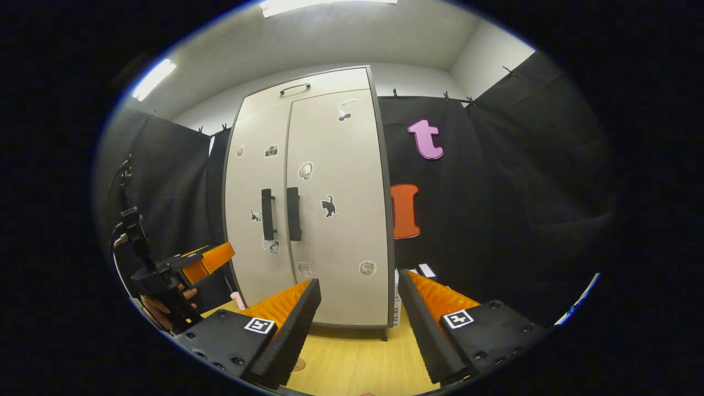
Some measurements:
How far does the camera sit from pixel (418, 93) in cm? 133.7
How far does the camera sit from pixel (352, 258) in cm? 41.9
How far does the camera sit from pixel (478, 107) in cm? 79.8
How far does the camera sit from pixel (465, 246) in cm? 83.1
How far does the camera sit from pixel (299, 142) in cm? 45.8
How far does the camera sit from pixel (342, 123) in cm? 44.3
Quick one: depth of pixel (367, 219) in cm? 41.9
